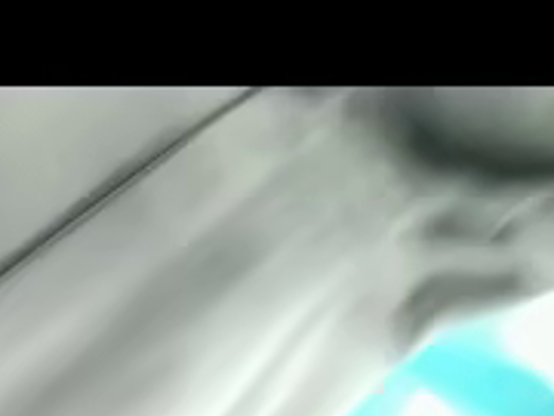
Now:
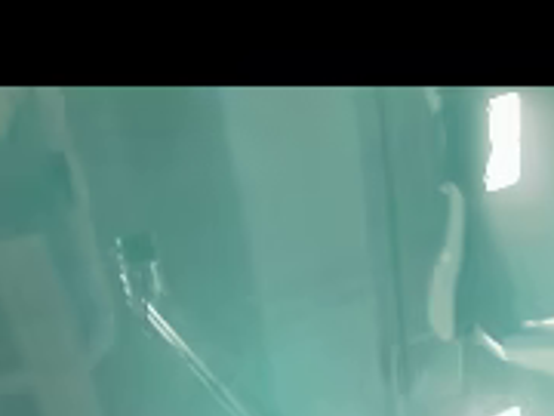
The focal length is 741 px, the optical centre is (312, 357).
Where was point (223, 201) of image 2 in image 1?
out of view
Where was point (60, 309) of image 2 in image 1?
out of view
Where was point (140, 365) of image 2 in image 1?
out of view
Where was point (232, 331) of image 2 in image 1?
out of view
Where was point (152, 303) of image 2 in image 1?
out of view
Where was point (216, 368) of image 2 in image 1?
out of view
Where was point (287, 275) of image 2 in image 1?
out of view
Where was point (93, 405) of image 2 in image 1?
out of view
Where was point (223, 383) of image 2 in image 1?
out of view
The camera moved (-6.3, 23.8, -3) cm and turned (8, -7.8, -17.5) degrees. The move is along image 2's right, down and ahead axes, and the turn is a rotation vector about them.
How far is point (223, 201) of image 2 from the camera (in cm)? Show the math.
Same point in image 1: out of view, so can't triangulate
Depth by eye ≈ 30.9 cm
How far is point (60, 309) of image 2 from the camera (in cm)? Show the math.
Same point in image 1: out of view, so can't triangulate
Depth by eye ≈ 29.5 cm
